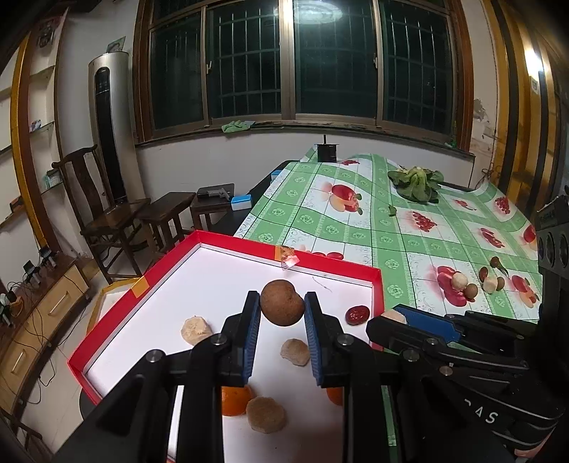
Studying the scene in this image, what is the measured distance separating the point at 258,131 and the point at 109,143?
111.4 centimetres

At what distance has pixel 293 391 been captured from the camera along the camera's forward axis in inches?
5.84

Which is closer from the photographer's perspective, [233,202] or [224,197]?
[233,202]

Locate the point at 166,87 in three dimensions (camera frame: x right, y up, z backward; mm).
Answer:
(-990, 1320, -1346)

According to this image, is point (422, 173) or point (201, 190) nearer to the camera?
point (422, 173)

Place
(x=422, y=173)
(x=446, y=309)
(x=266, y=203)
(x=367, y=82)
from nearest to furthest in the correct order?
1. (x=446, y=309)
2. (x=266, y=203)
3. (x=422, y=173)
4. (x=367, y=82)

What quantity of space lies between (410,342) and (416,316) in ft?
0.126

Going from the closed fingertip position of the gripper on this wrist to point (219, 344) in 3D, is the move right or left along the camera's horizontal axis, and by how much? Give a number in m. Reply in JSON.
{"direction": "left", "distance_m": 0.024}

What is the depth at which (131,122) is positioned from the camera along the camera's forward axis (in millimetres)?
1319

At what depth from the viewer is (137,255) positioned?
1.479 meters

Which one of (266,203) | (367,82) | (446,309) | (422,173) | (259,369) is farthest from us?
(367,82)

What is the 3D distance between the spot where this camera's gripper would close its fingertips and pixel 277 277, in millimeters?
140

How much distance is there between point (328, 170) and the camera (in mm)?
505

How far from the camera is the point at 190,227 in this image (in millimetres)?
1719

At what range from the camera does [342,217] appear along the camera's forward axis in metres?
0.403

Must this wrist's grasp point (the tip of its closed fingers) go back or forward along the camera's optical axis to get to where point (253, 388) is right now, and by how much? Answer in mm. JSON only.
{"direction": "forward", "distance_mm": 20}

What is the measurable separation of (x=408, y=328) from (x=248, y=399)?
0.115 m

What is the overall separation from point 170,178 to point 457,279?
1921mm

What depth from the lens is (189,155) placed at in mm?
1498

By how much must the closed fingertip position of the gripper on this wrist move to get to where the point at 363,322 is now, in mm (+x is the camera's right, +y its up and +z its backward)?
(85, -49, -76)

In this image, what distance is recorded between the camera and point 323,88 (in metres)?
1.248

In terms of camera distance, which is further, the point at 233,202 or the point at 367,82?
the point at 367,82

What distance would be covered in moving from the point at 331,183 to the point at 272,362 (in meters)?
0.390

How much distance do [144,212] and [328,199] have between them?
3.995ft

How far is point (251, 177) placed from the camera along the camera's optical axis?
151.1 cm

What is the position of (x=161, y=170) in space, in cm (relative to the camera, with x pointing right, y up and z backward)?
(-103.3, 60.3, -160.4)

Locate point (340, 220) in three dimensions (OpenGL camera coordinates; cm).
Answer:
(10.9, 3.9, -39.9)
